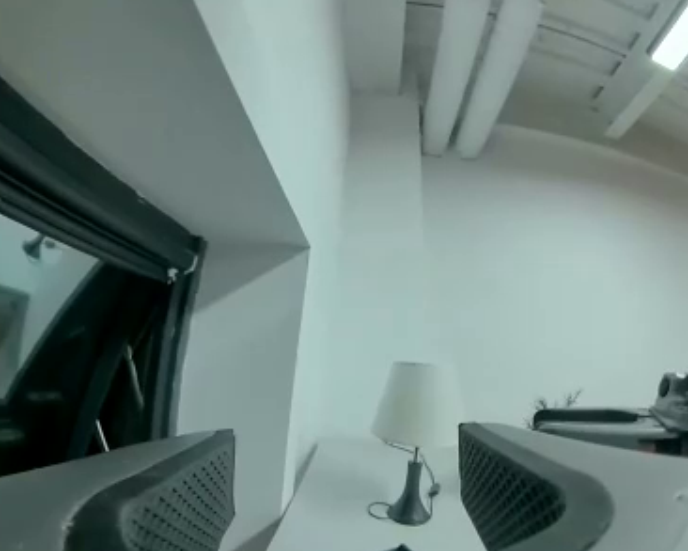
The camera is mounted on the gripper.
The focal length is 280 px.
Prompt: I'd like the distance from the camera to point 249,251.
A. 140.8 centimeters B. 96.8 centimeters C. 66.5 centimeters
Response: C

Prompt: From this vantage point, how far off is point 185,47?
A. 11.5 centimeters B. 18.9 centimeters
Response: B

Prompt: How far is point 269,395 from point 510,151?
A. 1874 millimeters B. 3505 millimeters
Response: A

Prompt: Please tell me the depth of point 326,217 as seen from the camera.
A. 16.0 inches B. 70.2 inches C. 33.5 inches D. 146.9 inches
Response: C

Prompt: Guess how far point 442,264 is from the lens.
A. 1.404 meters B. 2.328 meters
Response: A

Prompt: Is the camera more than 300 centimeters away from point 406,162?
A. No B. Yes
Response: A

